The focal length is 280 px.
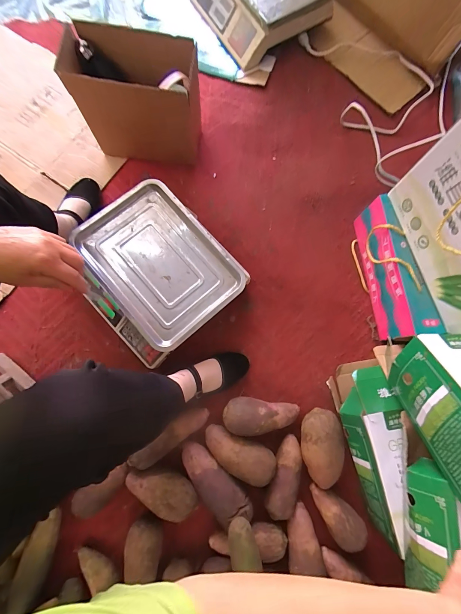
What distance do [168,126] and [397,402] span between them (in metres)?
0.806

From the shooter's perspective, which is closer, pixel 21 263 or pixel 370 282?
pixel 21 263

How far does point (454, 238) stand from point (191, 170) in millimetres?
653

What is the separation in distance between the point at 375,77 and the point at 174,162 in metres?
0.690

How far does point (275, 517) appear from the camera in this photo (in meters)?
0.607

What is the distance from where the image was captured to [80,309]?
2.344ft

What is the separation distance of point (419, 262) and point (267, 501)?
618mm

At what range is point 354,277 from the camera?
757 millimetres

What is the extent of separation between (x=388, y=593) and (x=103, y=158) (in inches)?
40.11

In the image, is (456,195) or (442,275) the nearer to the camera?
(456,195)

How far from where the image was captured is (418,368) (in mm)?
498

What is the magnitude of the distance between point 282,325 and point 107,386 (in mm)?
433

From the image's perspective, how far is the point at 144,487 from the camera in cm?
59.6

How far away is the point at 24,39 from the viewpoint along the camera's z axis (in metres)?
0.876

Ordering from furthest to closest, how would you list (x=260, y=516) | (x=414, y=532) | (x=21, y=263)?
(x=260, y=516)
(x=414, y=532)
(x=21, y=263)

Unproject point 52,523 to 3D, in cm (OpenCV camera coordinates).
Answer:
(-39.1, 47.7, 61.8)

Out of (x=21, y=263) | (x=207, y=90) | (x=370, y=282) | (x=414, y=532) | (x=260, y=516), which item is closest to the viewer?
(x=21, y=263)

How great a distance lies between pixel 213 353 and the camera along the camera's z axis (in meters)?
0.712

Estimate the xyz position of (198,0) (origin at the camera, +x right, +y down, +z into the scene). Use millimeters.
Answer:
(-107, -1014, 927)

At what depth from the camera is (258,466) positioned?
0.591 m

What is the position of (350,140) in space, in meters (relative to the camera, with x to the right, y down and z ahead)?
(0.353, -0.492, 0.827)

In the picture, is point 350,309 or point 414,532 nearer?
point 414,532

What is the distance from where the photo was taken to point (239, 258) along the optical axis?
29.61 inches
